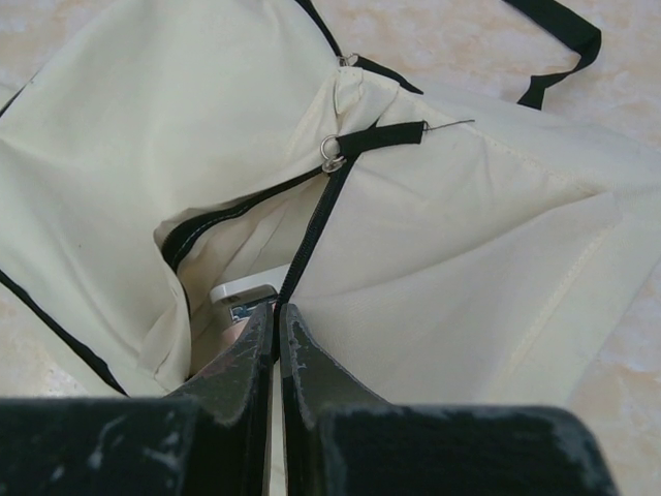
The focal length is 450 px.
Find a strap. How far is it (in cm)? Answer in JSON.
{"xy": [571, 30], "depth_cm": 43.6}
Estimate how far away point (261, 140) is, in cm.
26.8
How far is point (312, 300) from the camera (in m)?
0.237
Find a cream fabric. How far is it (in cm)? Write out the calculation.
Location: (501, 226)
Opposite edges: (6, 112), (593, 354)
Apparent size = √((593 - 6)² + (354 - 112)²) = 635 px
True size ≈ 38.0 cm
Depth = focal length × true size / apparent size = 450 × 38.0 / 635 = 26.9 cm
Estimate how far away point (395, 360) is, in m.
0.238
